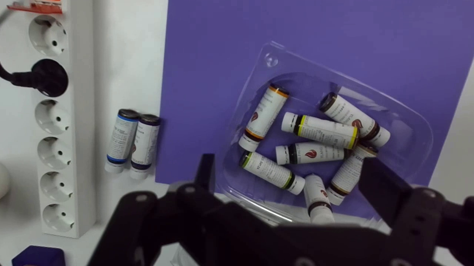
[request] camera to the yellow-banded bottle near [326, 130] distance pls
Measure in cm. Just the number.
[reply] 28
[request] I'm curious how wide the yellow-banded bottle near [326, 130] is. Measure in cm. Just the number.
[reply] 2
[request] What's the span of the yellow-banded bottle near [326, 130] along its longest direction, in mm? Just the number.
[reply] 78
